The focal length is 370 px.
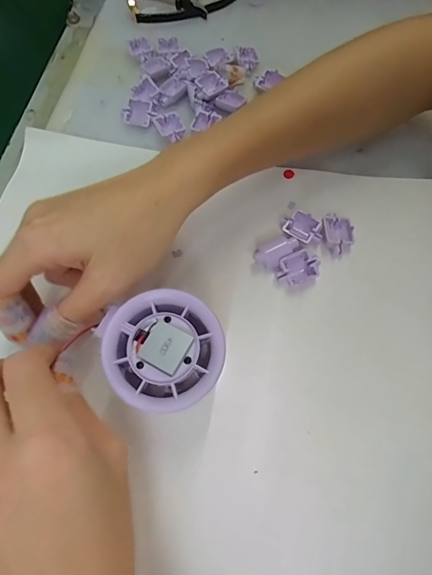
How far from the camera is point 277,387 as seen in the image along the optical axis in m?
0.228

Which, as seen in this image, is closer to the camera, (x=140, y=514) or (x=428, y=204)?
(x=140, y=514)

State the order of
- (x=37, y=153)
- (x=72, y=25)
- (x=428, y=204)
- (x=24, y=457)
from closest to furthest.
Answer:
(x=24, y=457), (x=428, y=204), (x=37, y=153), (x=72, y=25)

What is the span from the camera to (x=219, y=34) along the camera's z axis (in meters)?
0.329

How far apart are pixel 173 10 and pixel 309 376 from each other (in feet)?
1.132

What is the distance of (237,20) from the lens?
13.23 inches

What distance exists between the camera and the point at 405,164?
27.8cm

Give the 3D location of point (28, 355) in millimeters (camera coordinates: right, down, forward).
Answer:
(-77, 28, 152)

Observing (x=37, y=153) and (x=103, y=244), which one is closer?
(x=103, y=244)

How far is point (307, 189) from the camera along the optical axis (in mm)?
264

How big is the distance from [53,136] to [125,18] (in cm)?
13.9

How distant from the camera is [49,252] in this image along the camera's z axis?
0.171m

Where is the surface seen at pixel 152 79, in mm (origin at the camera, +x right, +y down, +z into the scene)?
(-51, -167, 294)

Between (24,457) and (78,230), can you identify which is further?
(78,230)

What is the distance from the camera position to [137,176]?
192mm

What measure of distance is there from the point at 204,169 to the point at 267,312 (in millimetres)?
97

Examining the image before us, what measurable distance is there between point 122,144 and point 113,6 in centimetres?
15.6

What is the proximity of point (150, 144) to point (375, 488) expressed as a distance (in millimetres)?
271

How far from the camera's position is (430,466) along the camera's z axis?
19.8 cm

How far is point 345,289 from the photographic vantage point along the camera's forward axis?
0.238m

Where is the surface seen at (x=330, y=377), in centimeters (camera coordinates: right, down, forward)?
(6.9, 5.4, 22.5)

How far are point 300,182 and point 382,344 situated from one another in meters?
0.125

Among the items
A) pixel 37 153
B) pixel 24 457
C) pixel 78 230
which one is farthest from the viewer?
pixel 37 153
